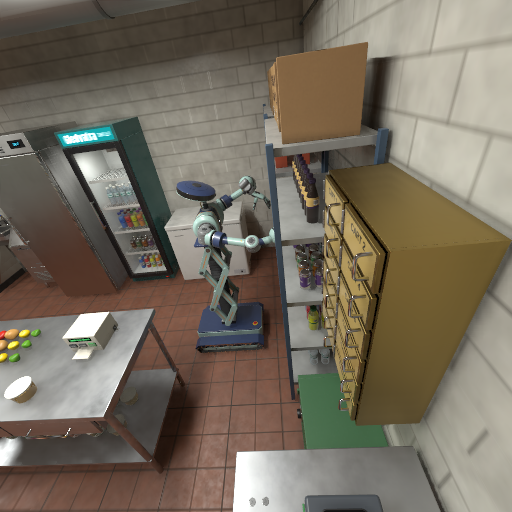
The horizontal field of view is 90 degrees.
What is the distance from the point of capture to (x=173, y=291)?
3329 mm

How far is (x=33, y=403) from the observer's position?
4.295 ft

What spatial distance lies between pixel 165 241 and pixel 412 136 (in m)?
3.038

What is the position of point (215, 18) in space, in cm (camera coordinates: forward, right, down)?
(244.9, -38.8, -227.6)

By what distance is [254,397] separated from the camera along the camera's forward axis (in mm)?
2076

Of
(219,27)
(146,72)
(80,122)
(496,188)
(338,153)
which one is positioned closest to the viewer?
(496,188)

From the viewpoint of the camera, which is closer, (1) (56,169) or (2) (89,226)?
(1) (56,169)

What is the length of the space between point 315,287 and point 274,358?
1.115 m

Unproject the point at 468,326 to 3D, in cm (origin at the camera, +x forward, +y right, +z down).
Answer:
(64.1, 53.4, 17.7)

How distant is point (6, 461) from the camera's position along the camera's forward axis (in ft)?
5.648

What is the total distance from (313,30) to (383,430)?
2826 mm

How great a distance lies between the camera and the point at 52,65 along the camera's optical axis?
8.783 ft

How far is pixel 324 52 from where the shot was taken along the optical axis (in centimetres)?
85.0

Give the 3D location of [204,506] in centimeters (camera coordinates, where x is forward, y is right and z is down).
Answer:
(157.3, -31.7, 154.2)

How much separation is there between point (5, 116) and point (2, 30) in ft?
6.076

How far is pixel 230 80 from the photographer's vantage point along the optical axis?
272.4 cm

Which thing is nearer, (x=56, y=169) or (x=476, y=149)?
(x=476, y=149)

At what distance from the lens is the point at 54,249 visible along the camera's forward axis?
9.923 feet

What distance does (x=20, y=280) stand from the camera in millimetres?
4057

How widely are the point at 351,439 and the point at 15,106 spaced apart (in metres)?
4.447

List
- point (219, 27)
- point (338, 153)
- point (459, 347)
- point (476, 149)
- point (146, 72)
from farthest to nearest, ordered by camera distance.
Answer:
point (146, 72)
point (219, 27)
point (338, 153)
point (459, 347)
point (476, 149)

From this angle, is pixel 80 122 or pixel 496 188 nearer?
pixel 496 188

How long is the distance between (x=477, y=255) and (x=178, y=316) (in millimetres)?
2858
